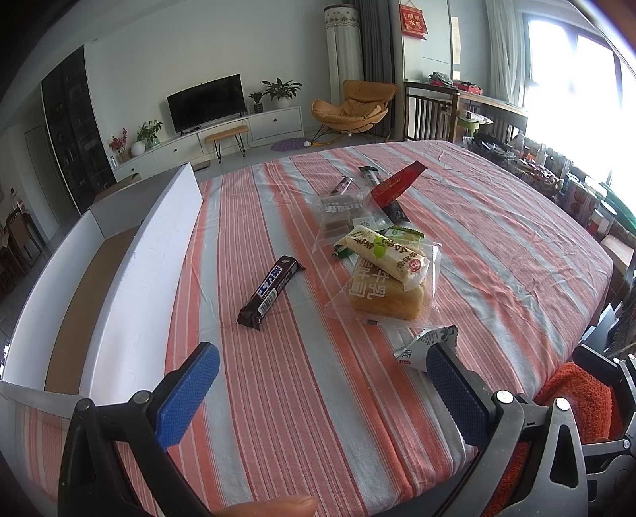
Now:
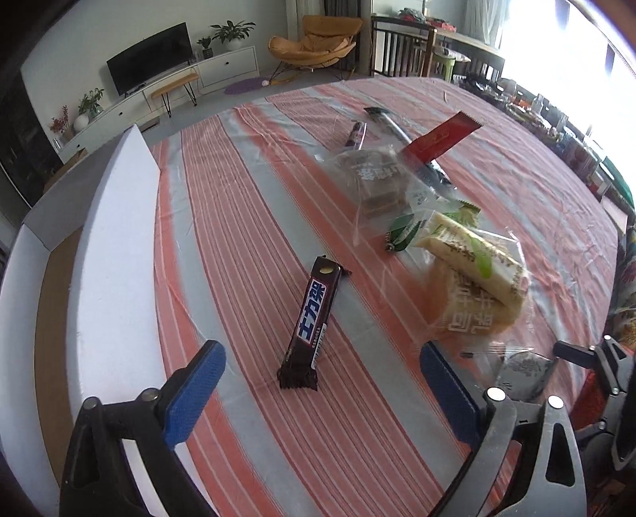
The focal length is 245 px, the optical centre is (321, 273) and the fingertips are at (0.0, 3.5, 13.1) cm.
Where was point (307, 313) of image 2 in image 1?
[266, 282]
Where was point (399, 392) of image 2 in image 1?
[315, 344]
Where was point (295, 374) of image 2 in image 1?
[247, 313]
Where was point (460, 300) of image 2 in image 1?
[359, 275]
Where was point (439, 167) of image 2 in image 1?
[398, 207]
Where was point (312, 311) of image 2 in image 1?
[269, 281]
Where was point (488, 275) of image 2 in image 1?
[380, 256]
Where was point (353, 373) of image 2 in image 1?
[287, 325]
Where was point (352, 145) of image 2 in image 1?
[335, 193]
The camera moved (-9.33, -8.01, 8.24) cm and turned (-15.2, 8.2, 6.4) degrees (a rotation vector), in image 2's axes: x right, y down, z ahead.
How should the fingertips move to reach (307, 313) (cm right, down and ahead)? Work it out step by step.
In image 1: (266, 282)
Lens distortion: small
With the camera's turn undone = (266, 282) rotated by (15.2, -8.2, -6.4) degrees = (223, 224)
Parallax in y = 224 − 313 = -89 px
Pixels from centre = 224 − 273 = -49 px
Depth = (focal length × move down − pixels from centre × move ahead) / parallax = (245 × (-8.01) − (-49) × 8.24) / (-89) = (-1962.45 − (-403.76)) / (-89) = -1558.69 / (-89) = 17.5 cm
Right of the camera = (x − centre x) × depth / focal length = (307 − 321) × 17.5 / 245 = -1.0 cm
Down from the camera = (y − centre y) × depth / focal length = (313 − 273) × 17.5 / 245 = 2.9 cm
Offset = (right, down, depth) − fingertips = (-1.0, 2.9, 17.5) − (0.0, 3.5, 13.1) = (-1.0, -0.6, 4.4) cm
Would the fingertips close on that exact spot? no
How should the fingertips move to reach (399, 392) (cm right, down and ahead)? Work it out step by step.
In image 1: (315, 344)
Lens distortion: too large to triangulate
Depth ≈ 16.0 cm
Right of the camera ≈ 5.8 cm
Down from the camera ≈ 8.9 cm
Offset = (right, down, depth) − fingertips = (5.8, 8.9, 16.0) − (0.0, 3.5, 13.1) = (5.8, 5.4, 2.9) cm
Would the fingertips close on that exact spot? no
